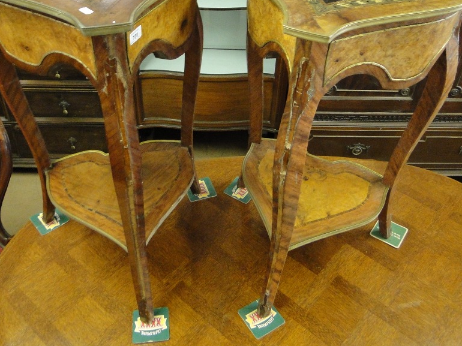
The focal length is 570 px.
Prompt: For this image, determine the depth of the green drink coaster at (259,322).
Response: 117.1 cm.

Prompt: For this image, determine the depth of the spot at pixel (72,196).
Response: 130.8 cm.

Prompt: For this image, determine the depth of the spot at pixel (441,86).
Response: 115.4 cm.

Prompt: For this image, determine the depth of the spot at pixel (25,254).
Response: 128.4 cm.

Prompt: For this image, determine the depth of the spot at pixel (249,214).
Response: 142.6 cm.

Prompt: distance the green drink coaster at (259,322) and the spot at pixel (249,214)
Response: 31.2 cm.

